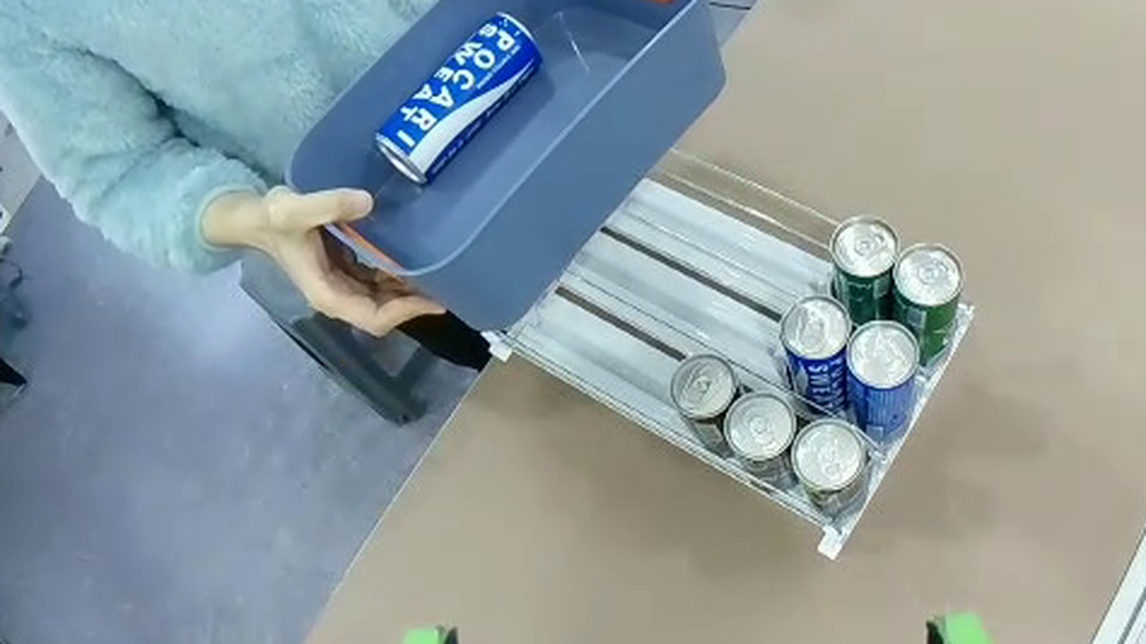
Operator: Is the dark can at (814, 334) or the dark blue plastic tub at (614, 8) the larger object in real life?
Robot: The dark blue plastic tub.
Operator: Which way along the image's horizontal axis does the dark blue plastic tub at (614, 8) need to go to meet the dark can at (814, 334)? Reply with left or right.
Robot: Right.
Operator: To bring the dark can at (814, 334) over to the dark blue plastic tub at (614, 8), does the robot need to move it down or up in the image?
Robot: Up.
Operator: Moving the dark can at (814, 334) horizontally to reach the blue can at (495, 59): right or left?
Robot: Left.
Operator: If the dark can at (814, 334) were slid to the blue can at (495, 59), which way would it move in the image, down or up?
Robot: Up.
